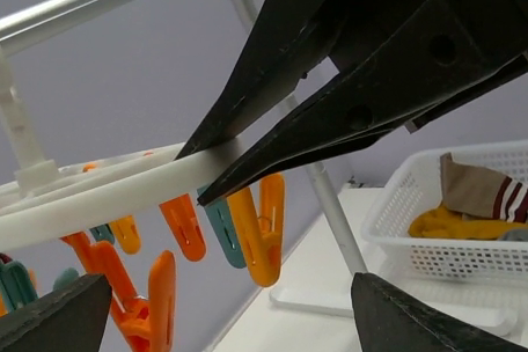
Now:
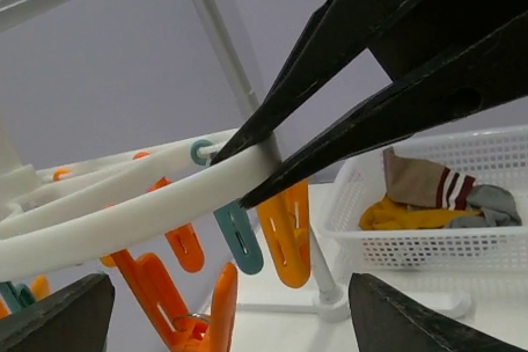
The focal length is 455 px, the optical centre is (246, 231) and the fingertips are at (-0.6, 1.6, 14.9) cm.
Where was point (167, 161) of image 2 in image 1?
[158, 160]
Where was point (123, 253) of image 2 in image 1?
[78, 237]
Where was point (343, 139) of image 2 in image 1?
[269, 148]
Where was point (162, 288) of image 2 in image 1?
[114, 272]
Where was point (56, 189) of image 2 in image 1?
[71, 182]
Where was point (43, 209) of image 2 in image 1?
[40, 197]
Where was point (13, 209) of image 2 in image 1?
[28, 196]
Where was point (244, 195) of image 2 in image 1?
[201, 193]
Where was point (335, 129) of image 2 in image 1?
[264, 138]
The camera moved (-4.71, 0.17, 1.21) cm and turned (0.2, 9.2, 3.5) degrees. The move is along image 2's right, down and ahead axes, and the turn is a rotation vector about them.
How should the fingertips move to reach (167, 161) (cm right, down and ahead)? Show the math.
Match in image 1: (158, 160)
Lens distortion: small
With the camera's turn undone = (158, 160) rotated by (-0.2, -9.2, -3.5) degrees = (75, 166)
Parallax in x = 75 - 167 = -92 px
Pixels from centre = 75 - 246 = -171 px
Depth = (focal length * move right - pixels from centre * move ahead) / parallax = (455 * (-4.71) - (-171) * 1.21) / (-92) = (-2143.05 - (-206.91)) / (-92) = -1936.14 / (-92) = 21.0 cm
Right of the camera = (x - centre x) * depth / focal length = (167 - 246) * 21.0 / 455 = -3.6 cm
Down from the camera = (y - centre y) * depth / focal length = (161 - 231) * 21.0 / 455 = -3.2 cm
From the fingertips = (right, down, depth) - fingertips = (-3.6, -3.2, 21.0) - (-0.6, 1.6, 14.9) = (-3.0, -4.8, 6.1) cm
Between the fingers? no
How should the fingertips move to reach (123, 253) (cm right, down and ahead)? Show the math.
Match in image 1: (78, 237)
Lens distortion: small
With the camera's turn undone = (78, 237) rotated by (-0.2, -9.2, -3.5) degrees = (-10, 253)
Parallax in x = -10 - 123 = -133 px
Pixels from centre = -10 - 246 = -256 px
Depth = (focal length * move right - pixels from centre * move ahead) / parallax = (455 * (-4.71) - (-256) * 1.21) / (-133) = (-2143.05 - (-309.76)) / (-133) = -1833.29 / (-133) = 13.8 cm
Right of the camera = (x - centre x) * depth / focal length = (123 - 246) * 13.8 / 455 = -3.7 cm
Down from the camera = (y - centre y) * depth / focal length = (253 - 231) * 13.8 / 455 = 0.7 cm
From the fingertips = (right, down, depth) - fingertips = (-3.7, 0.7, 13.8) - (-0.6, 1.6, 14.9) = (-3.1, -0.9, -1.1) cm
Between the fingers? maybe
